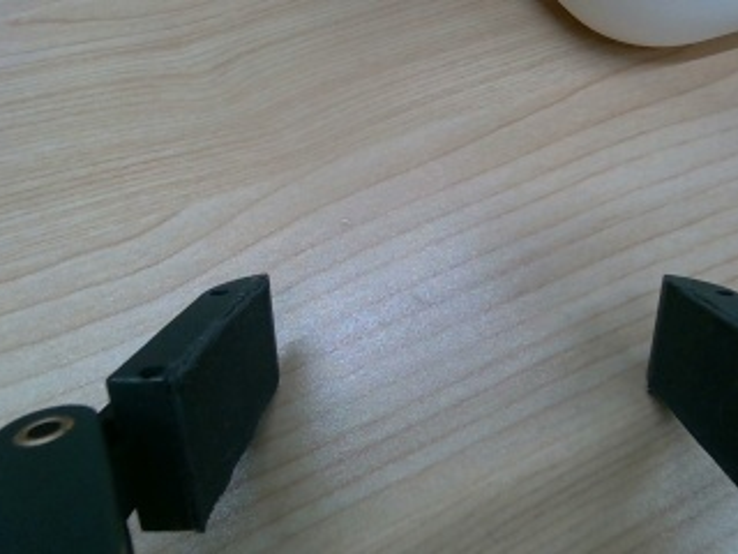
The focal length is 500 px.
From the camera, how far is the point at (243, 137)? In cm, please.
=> 13.8 centimeters
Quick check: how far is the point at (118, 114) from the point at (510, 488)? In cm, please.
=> 13.9 centimeters
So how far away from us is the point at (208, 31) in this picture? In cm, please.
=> 16.1 centimeters
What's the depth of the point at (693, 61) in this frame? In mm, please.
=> 141 millimeters
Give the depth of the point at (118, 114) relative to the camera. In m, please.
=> 0.146 meters
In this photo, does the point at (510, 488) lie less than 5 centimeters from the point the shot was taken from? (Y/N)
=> N
